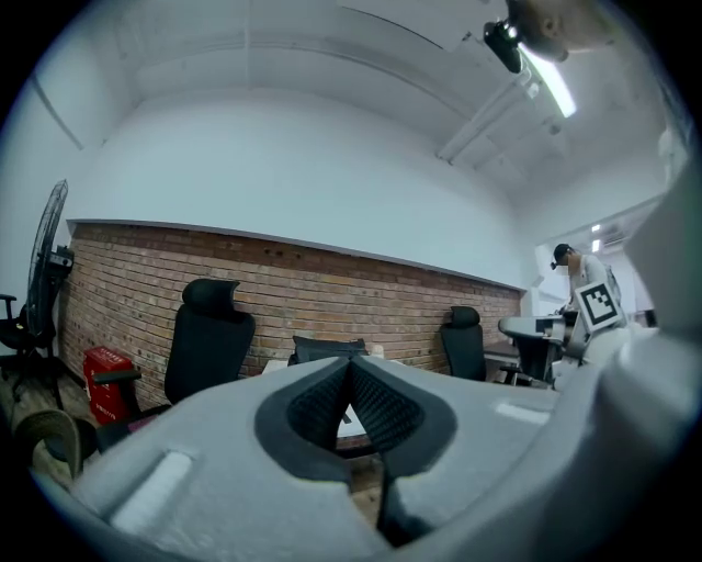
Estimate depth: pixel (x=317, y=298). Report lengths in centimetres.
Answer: 96.5 centimetres from the camera.
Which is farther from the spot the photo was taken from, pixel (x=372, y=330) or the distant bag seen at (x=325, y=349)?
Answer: Farther: pixel (x=372, y=330)
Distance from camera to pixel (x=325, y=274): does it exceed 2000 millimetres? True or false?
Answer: False
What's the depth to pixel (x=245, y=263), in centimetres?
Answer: Estimated at 86.4 centimetres.
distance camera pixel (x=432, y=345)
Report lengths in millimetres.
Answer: Estimated at 1168 millimetres.
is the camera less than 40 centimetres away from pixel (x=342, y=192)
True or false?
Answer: False
